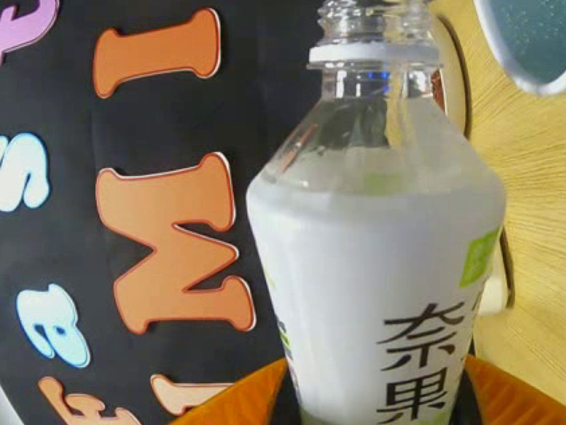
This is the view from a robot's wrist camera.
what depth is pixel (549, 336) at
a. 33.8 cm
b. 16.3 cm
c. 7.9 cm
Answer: a.
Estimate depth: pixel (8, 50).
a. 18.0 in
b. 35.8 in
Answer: b.
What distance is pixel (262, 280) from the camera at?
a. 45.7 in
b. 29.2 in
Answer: b.
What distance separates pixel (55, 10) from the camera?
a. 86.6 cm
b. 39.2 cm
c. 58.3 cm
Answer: a.
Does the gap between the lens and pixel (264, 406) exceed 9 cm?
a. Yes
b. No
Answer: a.
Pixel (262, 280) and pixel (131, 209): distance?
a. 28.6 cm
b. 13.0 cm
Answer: a.
